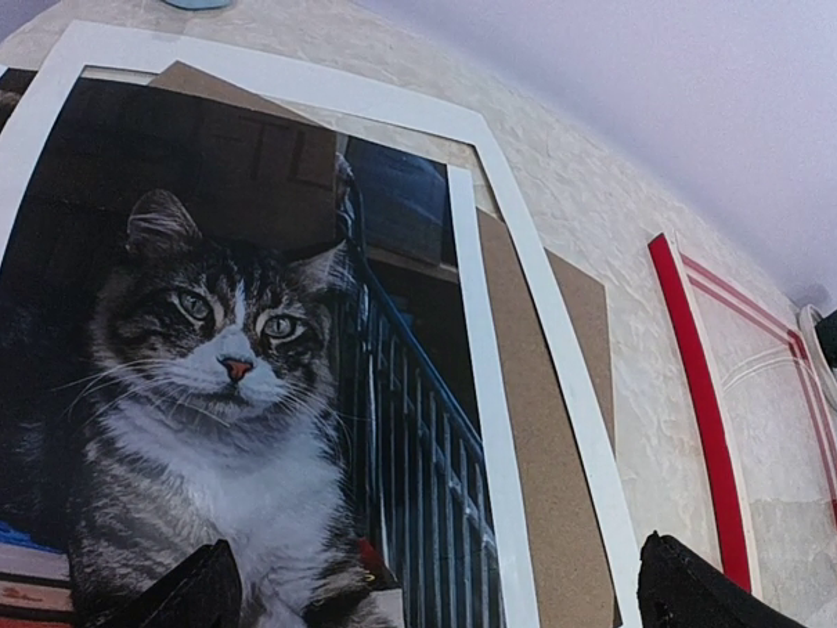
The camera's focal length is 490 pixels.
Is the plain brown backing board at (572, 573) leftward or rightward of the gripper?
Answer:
Right
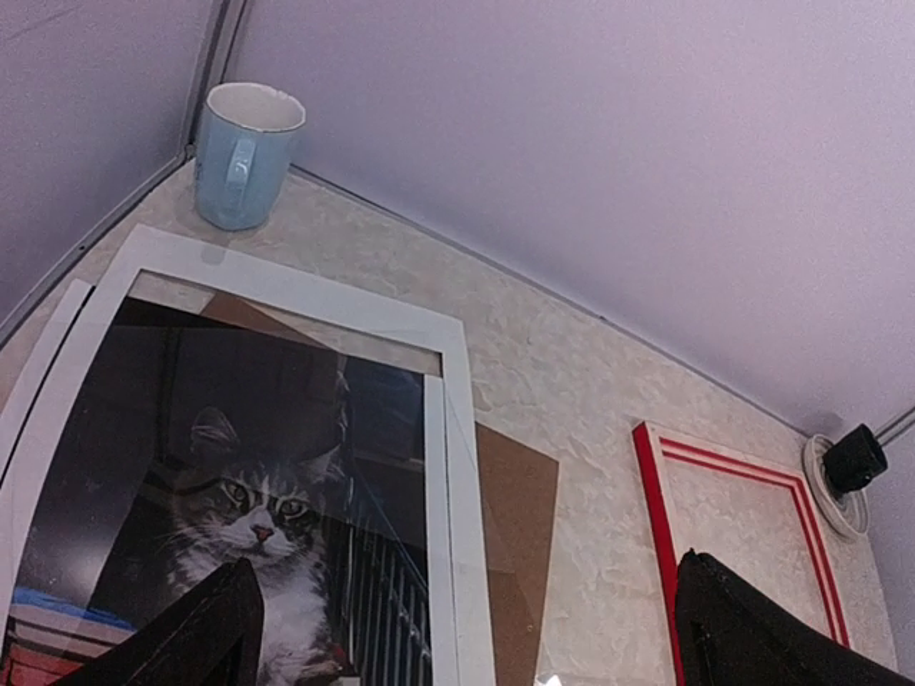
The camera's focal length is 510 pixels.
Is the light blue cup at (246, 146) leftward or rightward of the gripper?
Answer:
Left
